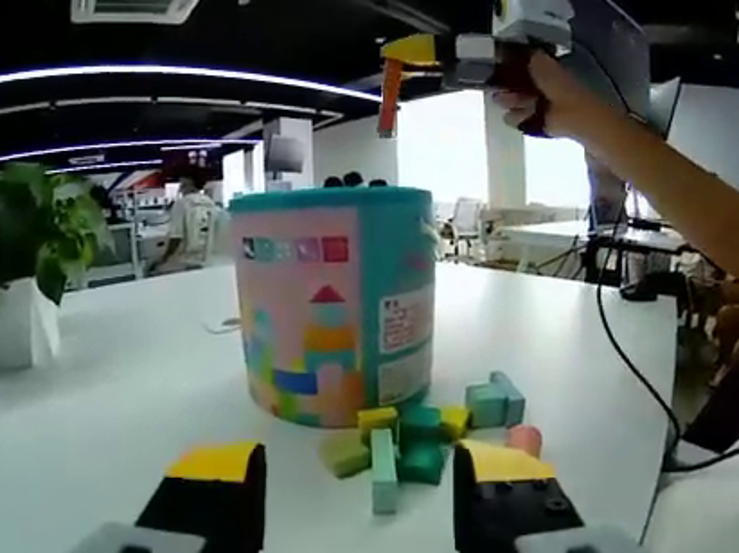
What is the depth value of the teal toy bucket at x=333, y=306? 0.3m or so.
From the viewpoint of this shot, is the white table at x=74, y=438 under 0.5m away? yes
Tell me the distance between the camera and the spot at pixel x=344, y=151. Its depth is about 6.3m.
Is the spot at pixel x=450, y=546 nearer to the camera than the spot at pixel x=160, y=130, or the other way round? Looks like the spot at pixel x=450, y=546.
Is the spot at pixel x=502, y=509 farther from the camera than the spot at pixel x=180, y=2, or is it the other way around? Farther: the spot at pixel x=180, y=2
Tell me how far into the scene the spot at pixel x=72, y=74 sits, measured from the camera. Estimated at 3.1m.
